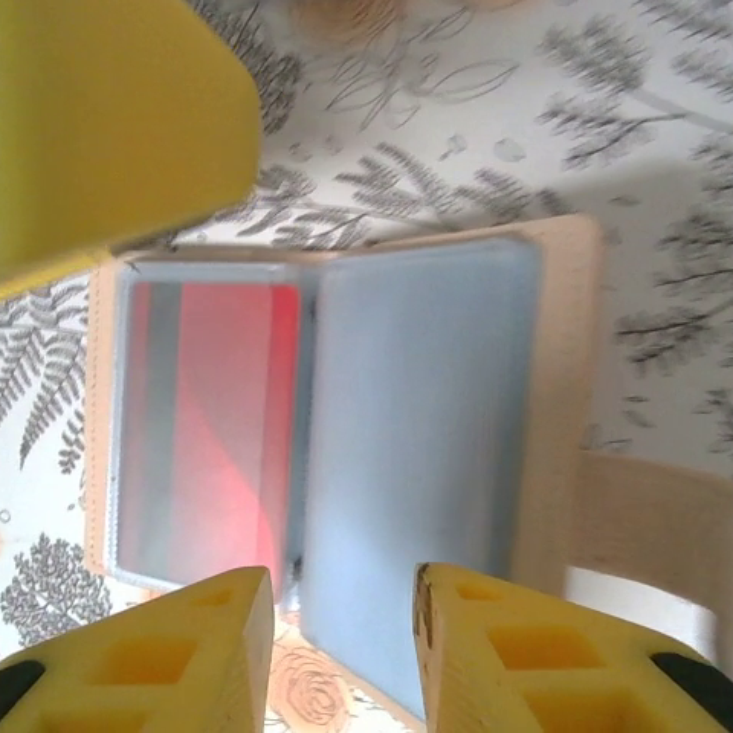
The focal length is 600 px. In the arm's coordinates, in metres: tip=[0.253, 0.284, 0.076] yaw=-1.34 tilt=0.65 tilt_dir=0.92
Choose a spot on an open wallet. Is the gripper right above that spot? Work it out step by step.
Open wallet: pixel (423, 413)
Going straight down, the gripper lands at: (414, 542)
Offset right in the picture: about 0.003 m
Offset up in the picture: about 0.027 m
Picture right, in the arm's axes = (cos(yaw), sin(yaw)) = (cos(-1.34), sin(-1.34)) = (0.229, -0.973)
Picture up, in the arm's axes = (-sin(yaw), cos(yaw)) = (0.973, 0.229)
Move = offset right * picture right + offset up * picture up = 0.003 * (0.229, -0.973) + 0.027 * (0.973, 0.229) = (0.027, 0.003) m
Goal = tip + move = (0.253, 0.284) + (0.027, 0.003) = (0.280, 0.287) m
Distance to move = sqrt(0.027^2 + 0.003^2) = 0.027 m
Lined up (within 0.02 m)? 0.027 >= 0.02, so no
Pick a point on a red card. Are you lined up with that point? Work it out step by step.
Red card: pixel (232, 413)
Going straight down, the gripper lands at: (414, 542)
Offset right in the picture: about -0.056 m
Offset up in the picture: about 0.027 m
Picture right, in the arm's axes = (cos(yaw), sin(yaw)) = (cos(-1.34), sin(-1.34)) = (0.229, -0.973)
Picture up, in the arm's axes = (-sin(yaw), cos(yaw)) = (0.973, 0.229)
Move = offset right * picture right + offset up * picture up = -0.056 * (0.229, -0.973) + 0.027 * (0.973, 0.229) = (0.013, 0.061) m
Goal = tip + move = (0.253, 0.284) + (0.013, 0.061) = (0.266, 0.345) m
Distance to move = sqrt(0.013^2 + 0.061^2) = 0.062 m
Lined up (within 0.02 m)? 0.062 >= 0.02, so no
